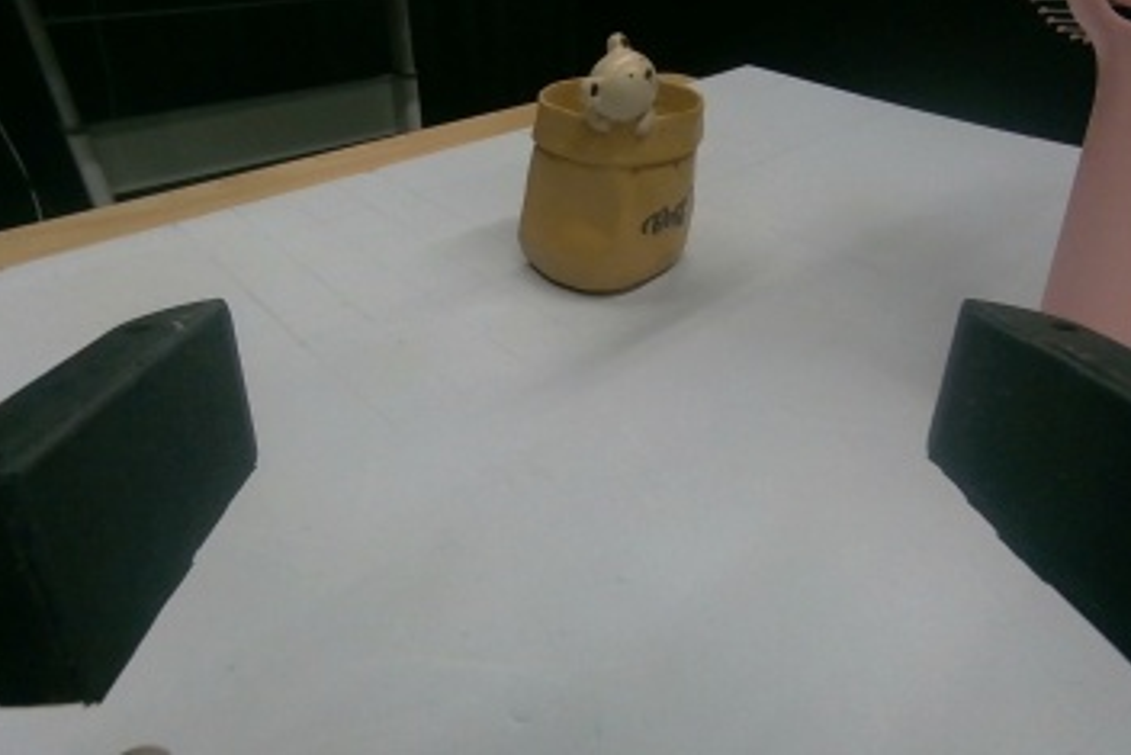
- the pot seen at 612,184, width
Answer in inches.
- 3 in
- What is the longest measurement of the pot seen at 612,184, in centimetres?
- 10 cm
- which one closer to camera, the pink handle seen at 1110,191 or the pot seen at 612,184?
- The pink handle
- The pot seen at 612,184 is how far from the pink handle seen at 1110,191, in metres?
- 0.17 m
